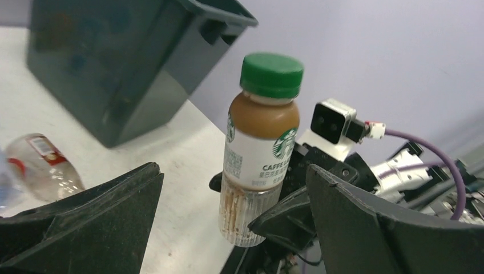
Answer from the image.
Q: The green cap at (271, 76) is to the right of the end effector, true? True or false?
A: true
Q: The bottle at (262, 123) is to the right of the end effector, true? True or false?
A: true
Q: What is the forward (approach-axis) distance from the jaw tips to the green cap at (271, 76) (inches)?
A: 1.8
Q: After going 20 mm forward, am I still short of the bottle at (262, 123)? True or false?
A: true
